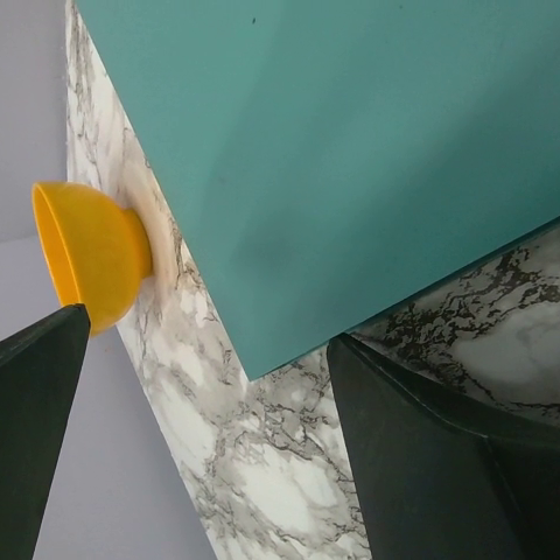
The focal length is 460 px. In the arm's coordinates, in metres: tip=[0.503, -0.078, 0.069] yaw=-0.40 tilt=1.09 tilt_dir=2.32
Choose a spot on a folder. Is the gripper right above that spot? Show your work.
Folder: pixel (368, 140)
Where the gripper would land: (296, 311)
Gap right in the picture ≈ 0.022 m
Gap up in the picture ≈ 0.064 m
Picture right, in the arm's axes = (cos(yaw), sin(yaw)) = (cos(-0.40), sin(-0.40)) = (0.921, -0.389)
Picture up, in the arm's axes = (-sin(yaw), cos(yaw)) = (0.389, 0.921)
Move = gap right * picture right + gap up * picture up = 0.022 * (0.921, -0.389) + 0.064 * (0.389, 0.921) = (0.045, 0.050) m
New position = tip + move = (0.503, -0.078) + (0.045, 0.050) = (0.548, -0.028) m
Length of the move = sqrt(0.045^2 + 0.050^2) = 0.067 m
Lined up (within 0.02 m)? 0.067 >= 0.02, so no
